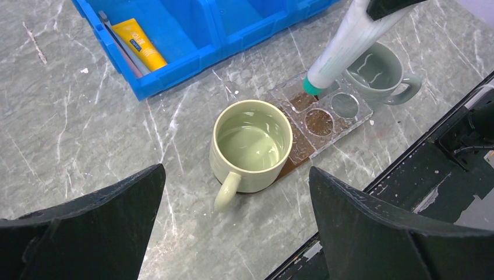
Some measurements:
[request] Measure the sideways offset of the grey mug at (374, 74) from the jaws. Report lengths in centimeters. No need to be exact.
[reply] right: 21
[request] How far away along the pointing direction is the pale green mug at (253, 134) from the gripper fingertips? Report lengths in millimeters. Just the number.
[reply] 155
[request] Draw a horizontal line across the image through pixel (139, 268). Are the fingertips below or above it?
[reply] Above
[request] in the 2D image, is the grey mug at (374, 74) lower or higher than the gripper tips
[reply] Higher
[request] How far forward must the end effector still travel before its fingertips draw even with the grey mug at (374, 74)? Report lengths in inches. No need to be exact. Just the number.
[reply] 10
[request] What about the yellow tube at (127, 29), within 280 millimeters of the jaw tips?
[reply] No
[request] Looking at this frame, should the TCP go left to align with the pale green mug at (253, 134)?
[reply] No
